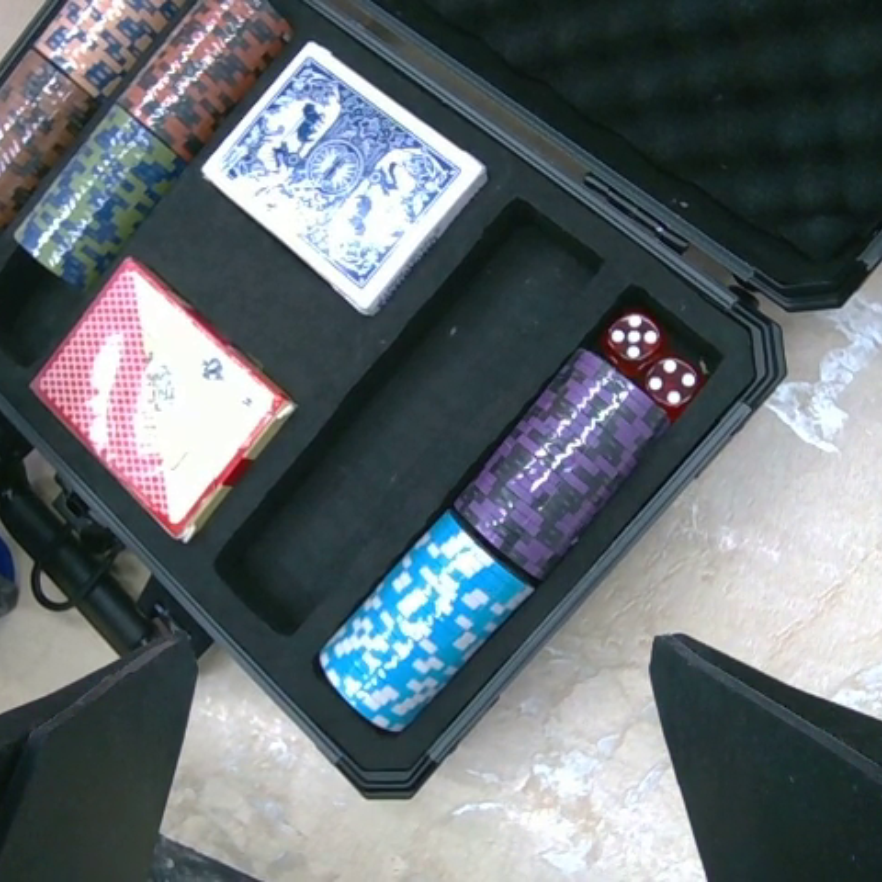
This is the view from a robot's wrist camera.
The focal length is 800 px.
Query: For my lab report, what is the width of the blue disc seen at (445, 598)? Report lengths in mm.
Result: Around 38 millimeters.
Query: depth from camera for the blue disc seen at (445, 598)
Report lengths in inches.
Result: Around 10.0 inches.
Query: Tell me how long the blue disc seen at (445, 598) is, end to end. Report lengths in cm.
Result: Around 6.8 centimeters.
